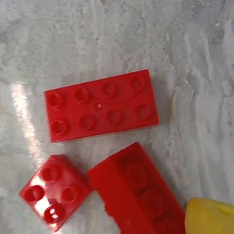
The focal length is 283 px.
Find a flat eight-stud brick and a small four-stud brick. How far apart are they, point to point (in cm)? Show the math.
Flat eight-stud brick: pixel (99, 106), depth ≈ 16.2 cm
Small four-stud brick: pixel (55, 191), depth ≈ 16.3 cm
Gap in the image plane ≈ 5.5 cm
Depth gap = 16.3 − 16.2 = 0.1 cm
Distance = √(gap in the image plane² + depth gap²) = √(5.5² + 0.1²) = 5.5 cm
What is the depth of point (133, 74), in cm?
15.9
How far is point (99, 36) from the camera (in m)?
0.188
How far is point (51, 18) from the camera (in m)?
0.198
